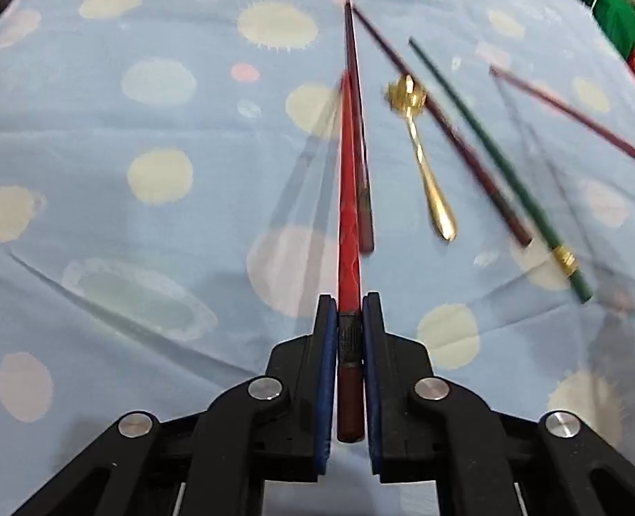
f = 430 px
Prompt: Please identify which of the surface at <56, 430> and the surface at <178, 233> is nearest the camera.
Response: The surface at <56, 430>.

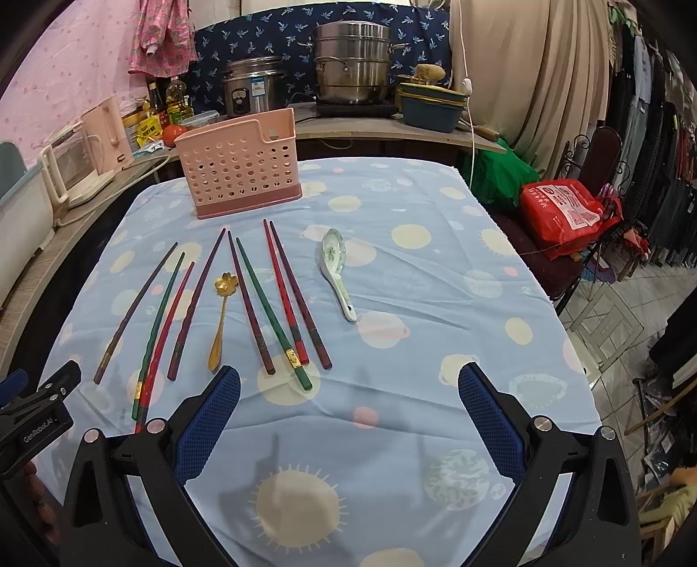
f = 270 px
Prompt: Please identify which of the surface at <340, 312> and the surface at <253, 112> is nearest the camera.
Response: The surface at <340, 312>.

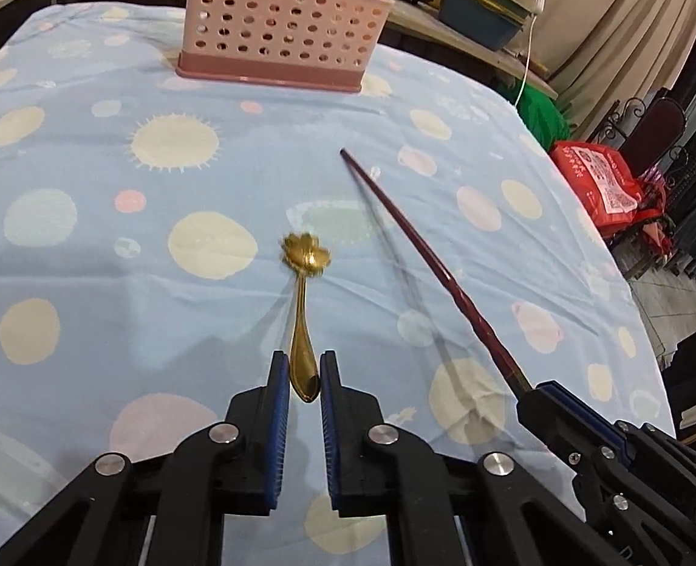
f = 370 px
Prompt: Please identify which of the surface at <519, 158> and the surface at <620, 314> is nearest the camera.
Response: The surface at <620, 314>.

